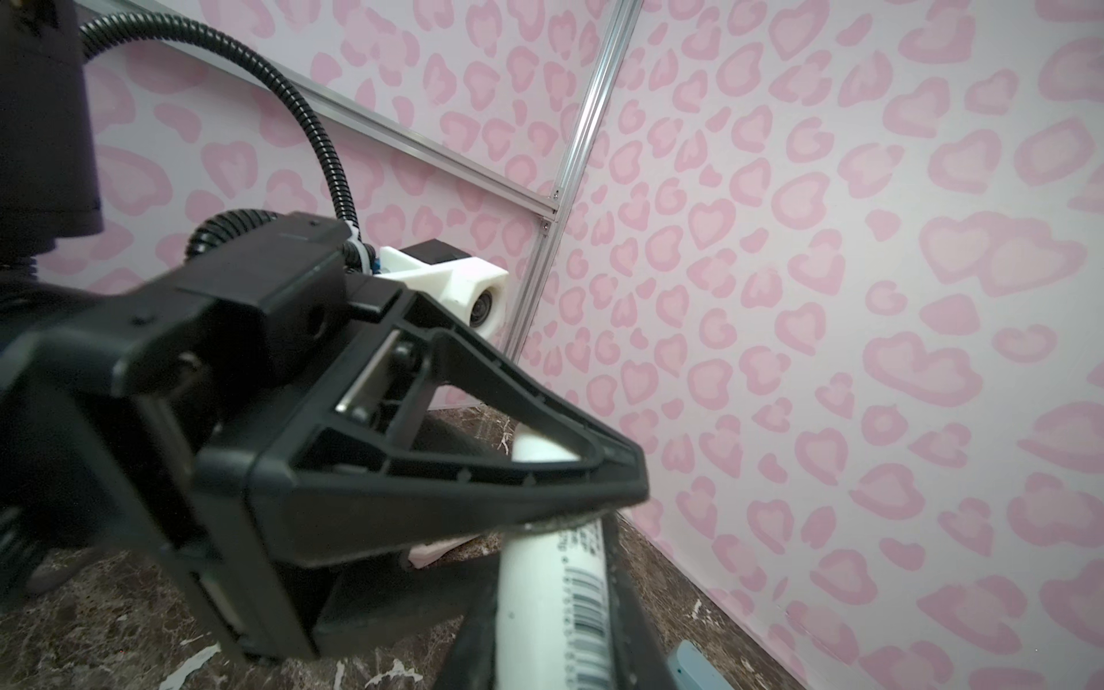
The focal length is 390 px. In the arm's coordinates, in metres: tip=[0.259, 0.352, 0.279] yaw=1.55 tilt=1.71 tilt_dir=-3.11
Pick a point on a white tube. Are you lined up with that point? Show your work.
White tube: at (554, 593)
Spot straight below the gripper: (544, 567)
Error right in the picture ≈ 0.000 m
Error up in the picture ≈ -0.012 m
Picture right, in the arm's axes = (cos(yaw), sin(yaw)) = (cos(1.55), sin(1.55)) = (0.021, 1.000)
Picture up, in the arm's axes = (-sin(yaw), cos(yaw)) = (-1.000, 0.021)
Move = error right × picture right + error up × picture up = 0.000 × (0.021, 1.000) + (-0.012) × (-1.000, 0.021) = (0.012, 0.000) m
New position = tip + move = (0.259, 0.352) + (0.012, 0.000) = (0.271, 0.352) m
Distance to move = √(0.012² + 0.000²) = 0.012 m
Lined up (within 0.02 m)? 0.012 < 0.02, so yes
